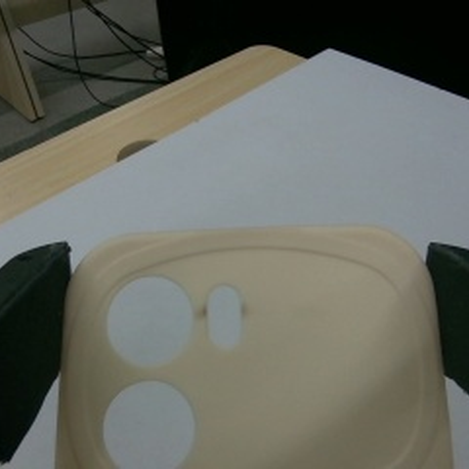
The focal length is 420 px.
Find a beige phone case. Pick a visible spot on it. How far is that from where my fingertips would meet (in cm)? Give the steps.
Where the fingertips would meet: pixel (249, 259), depth: about 11.2 cm
Beige phone case: pixel (284, 376), depth: about 8.2 cm
Ahead = object depth - fingertip depth = 8.2 - 11.2 = -3.0 cm
Right of the fingertips: about 0.4 cm
Down from the fingertips: about 2.1 cm
Straight-line distance = sqrt(ahead^2 + right^2 + down^2) = sqrt((-3.0)^2 + 0.4^2 + 2.1^2) = 3.7 cm
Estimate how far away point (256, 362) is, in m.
0.083
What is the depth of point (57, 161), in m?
0.369
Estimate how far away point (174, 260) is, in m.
0.087
